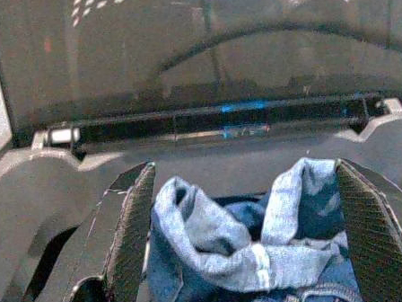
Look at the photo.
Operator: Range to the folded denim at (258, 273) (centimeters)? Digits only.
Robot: 32.2
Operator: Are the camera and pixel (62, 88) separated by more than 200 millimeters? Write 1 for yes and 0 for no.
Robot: 1
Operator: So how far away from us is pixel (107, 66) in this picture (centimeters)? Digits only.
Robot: 36.8
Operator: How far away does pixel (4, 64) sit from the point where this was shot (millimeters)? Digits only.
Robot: 351
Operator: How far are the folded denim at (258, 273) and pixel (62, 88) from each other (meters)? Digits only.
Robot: 0.260
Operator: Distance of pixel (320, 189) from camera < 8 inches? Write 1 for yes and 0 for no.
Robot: 0
